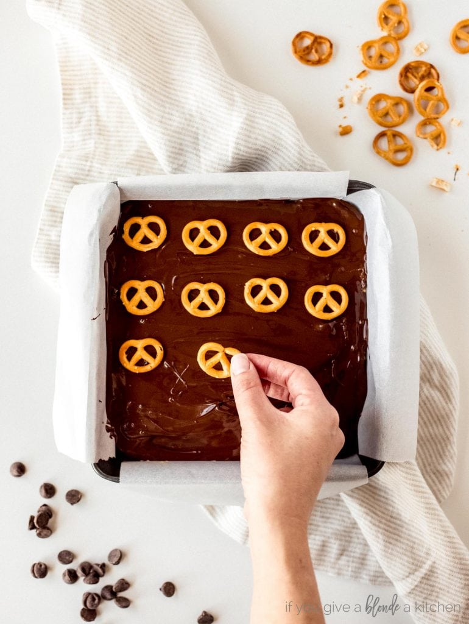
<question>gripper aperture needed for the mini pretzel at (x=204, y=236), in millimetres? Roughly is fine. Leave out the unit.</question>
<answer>35</answer>
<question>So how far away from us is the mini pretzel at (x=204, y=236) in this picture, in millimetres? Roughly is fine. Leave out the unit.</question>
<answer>684</answer>
